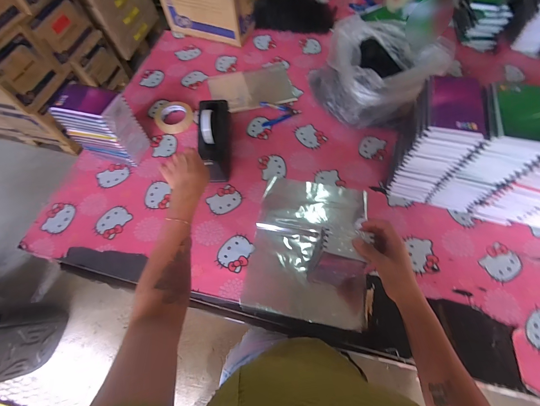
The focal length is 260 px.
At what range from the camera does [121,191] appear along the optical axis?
27.07 inches

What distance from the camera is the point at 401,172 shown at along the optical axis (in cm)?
55.8

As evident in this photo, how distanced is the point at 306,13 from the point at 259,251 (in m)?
0.899

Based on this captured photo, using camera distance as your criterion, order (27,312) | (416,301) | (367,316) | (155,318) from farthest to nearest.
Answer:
1. (27,312)
2. (367,316)
3. (416,301)
4. (155,318)

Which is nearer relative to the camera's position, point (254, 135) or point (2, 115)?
point (254, 135)

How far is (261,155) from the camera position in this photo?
2.331 feet

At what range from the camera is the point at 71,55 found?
172.9 cm

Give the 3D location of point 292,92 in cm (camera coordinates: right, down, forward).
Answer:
(7.2, -35.2, 82.2)

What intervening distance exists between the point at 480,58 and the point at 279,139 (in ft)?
2.525

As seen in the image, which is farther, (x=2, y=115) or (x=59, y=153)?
(x=59, y=153)

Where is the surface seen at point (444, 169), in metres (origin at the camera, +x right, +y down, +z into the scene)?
(0.350, -0.067, 0.518)

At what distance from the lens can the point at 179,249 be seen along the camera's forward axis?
417mm

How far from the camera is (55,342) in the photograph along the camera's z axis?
4.304ft

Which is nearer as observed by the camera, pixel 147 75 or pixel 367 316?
pixel 367 316

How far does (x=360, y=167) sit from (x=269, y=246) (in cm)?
32.2

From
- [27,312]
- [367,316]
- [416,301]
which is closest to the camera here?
[416,301]

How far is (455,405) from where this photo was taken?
344 mm

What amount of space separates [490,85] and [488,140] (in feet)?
0.383

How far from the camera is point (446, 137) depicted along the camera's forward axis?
439mm

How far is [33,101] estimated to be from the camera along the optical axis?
5.139ft

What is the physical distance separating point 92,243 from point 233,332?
0.956 m

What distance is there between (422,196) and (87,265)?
801 millimetres

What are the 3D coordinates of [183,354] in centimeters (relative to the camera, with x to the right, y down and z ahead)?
(-42.4, 73.8, 126.3)
